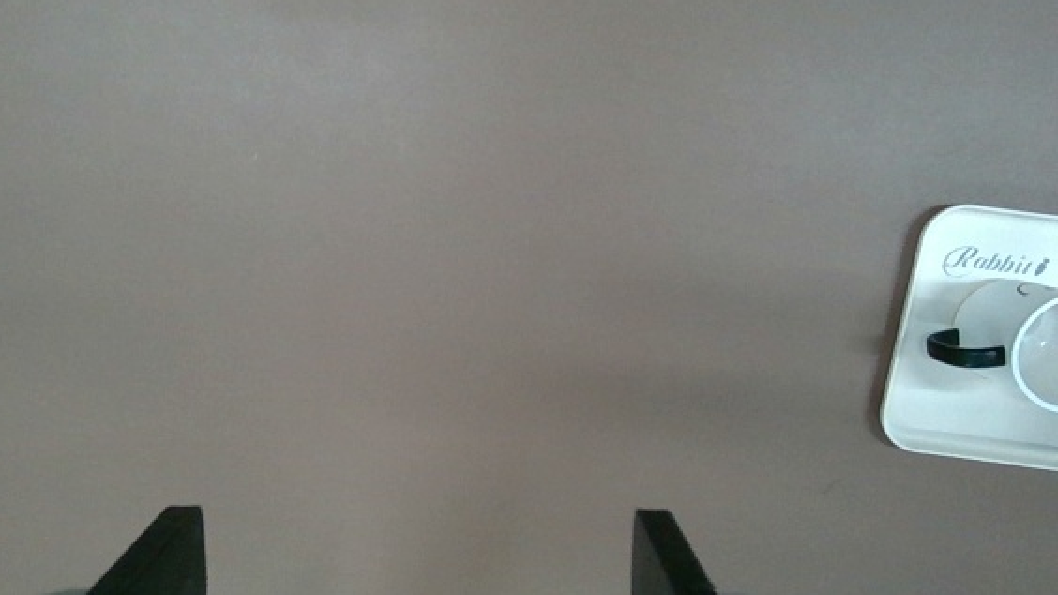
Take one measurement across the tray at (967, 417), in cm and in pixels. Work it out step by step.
True span: about 22.2 cm
Edge pixels: (965, 458), (997, 209)
Span in the image = sqrt((997 - 965)^2 + (458 - 209)^2) = 251 px
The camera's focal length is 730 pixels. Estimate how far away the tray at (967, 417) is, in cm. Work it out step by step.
Distance = focal length * true span / span in the image = 730 * 22.2 / 251 = 64.6 cm
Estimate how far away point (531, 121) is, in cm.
62.2
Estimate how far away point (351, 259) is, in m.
0.647
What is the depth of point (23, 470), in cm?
69.3
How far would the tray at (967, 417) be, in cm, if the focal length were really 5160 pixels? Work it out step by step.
Distance = focal length * true span / span in the image = 5160 * 22.2 / 251 = 456.4 cm
